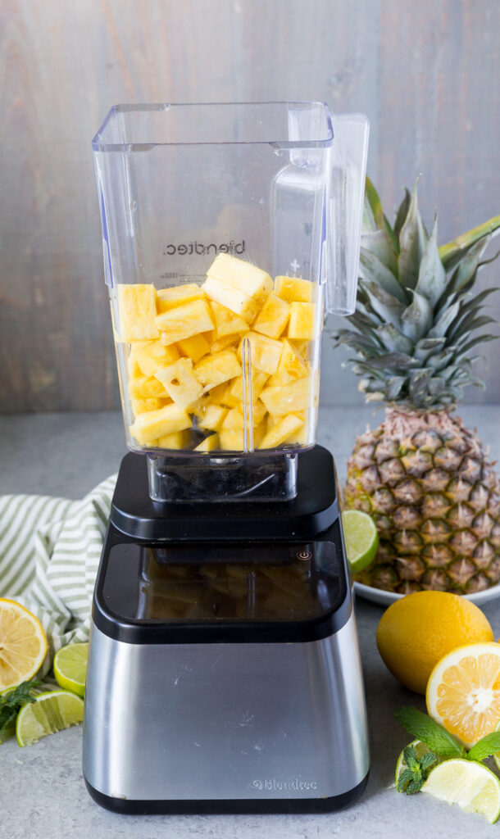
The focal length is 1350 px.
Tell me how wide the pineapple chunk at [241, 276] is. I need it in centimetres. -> 2.7 centimeters.
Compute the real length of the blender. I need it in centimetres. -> 39.4 centimeters.
